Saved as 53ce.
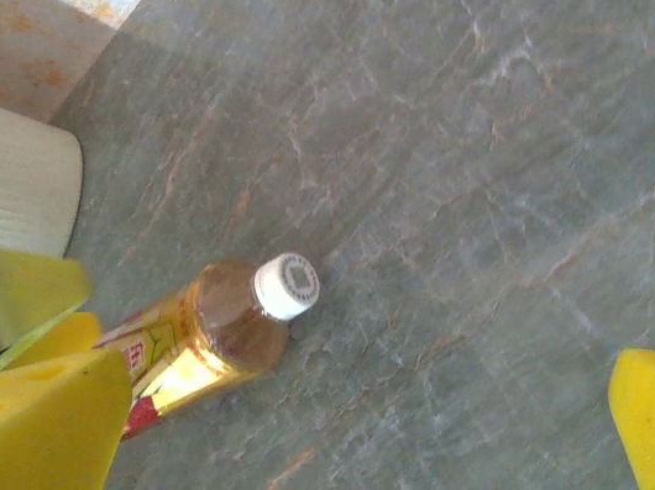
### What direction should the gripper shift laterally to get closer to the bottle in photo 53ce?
left

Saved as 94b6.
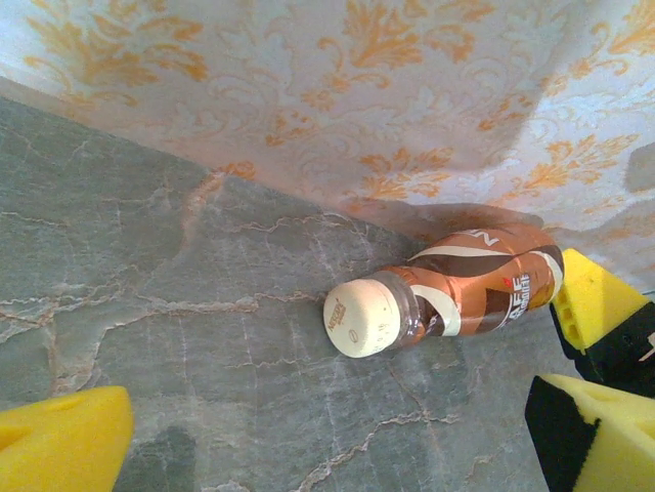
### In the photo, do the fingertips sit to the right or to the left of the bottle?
left

